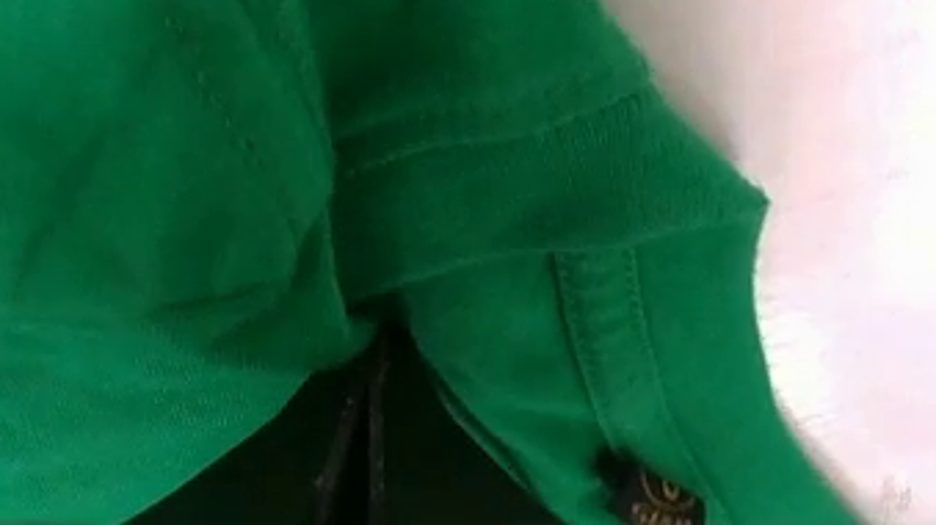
Q1. Would lifting the green t-shirt at (202, 95) straight up in the picture leave it on the right side of the image?
a) no
b) yes
A1. a

Q2. Suppose the picture is shown in a mirror. Does the green t-shirt at (202, 95) then appear on the right?
a) yes
b) no
A2. a

Q3. Would the centre of the photo get closer to the small dark label at (655, 504) if the small dark label at (655, 504) were nudged slightly rightward?
a) no
b) yes
A3. a

Q4. Which sideways direction, left or right, would not bring the gripper nearer to the small dark label at (655, 504) as the camera sees it?
a) left
b) right
A4. a

